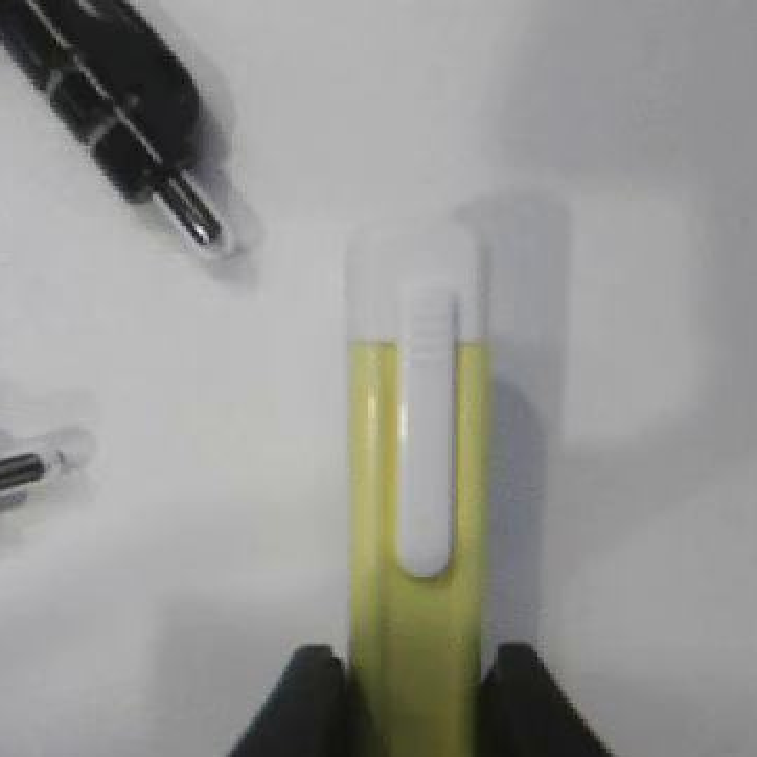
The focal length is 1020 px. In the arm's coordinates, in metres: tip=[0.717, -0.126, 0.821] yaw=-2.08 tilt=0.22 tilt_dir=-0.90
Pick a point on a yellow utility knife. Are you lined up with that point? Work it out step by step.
Yellow utility knife: pixel (415, 693)
Going straight down, the gripper lands at: (408, 678)
Gap right in the image ≈ 0.000 m
Gap up in the image ≈ 0.004 m
Image right, in the arm's axes = (cos(yaw), sin(yaw)) = (cos(-2.08), sin(-2.08)) = (-0.487, -0.873)
Image up, in the arm's axes = (-sin(yaw), cos(yaw)) = (0.873, -0.487)
Move = gap right · image right + gap up · image up = 0.000 · (-0.487, -0.873) + 0.004 · (0.873, -0.487) = (0.003, -0.002) m
Target = tip + move = (0.717, -0.126) + (0.003, -0.002) = (0.720, -0.128) m
Distance to move = √(0.003² + (-0.002)²) = 0.004 m
Lined up (within 0.02 m)? 0.004 < 0.02, so yes
